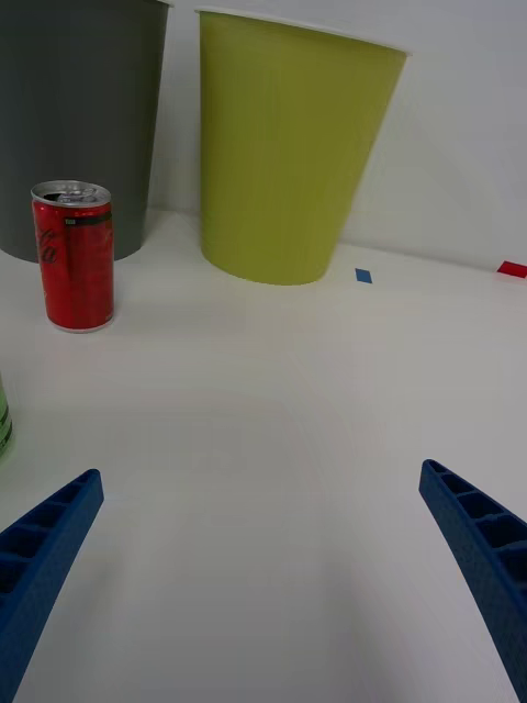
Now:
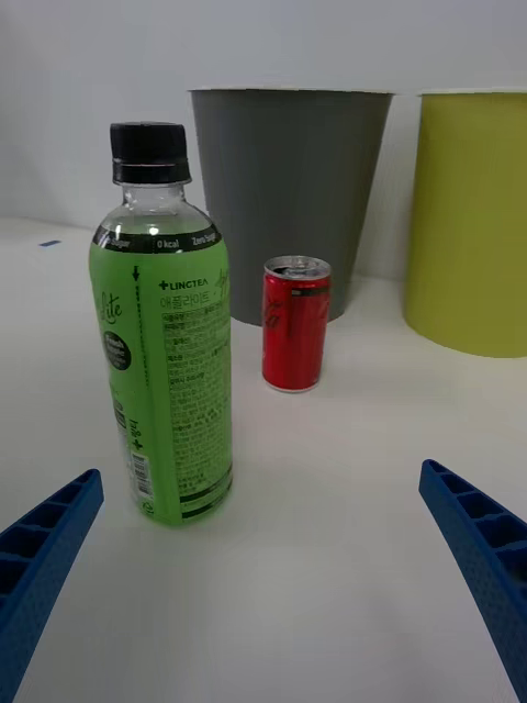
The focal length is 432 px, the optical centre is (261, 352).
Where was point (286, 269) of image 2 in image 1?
[59, 196]
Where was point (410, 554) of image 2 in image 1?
[201, 469]
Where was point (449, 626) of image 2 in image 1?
[234, 522]
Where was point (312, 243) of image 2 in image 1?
[94, 168]
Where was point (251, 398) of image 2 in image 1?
[35, 341]
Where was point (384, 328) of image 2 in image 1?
[181, 262]
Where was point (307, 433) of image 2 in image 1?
[100, 372]
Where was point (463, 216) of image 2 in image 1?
[245, 149]
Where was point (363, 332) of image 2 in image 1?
[160, 266]
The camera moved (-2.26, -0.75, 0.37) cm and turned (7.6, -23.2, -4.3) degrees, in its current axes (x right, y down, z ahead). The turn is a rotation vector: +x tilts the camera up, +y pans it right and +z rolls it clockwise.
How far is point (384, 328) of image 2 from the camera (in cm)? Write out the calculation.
Same point in image 1: (181, 262)
Lens distortion: small
With the camera's turn undone = (181, 262) rotated by (-7.6, 23.2, 4.3) degrees = (363, 322)
Shift in x = 363 - 384 = -21 px
Pixels from centre = 363 - 261 = 102 px
Depth = (focal length × move right - pixels from centre × move ahead) / shift = (432 × (-2.26) - 102 × 0.37) / (-21) = (-976.32 - 37.74) / (-21) = -1014.06 / (-21) = 48.3 cm
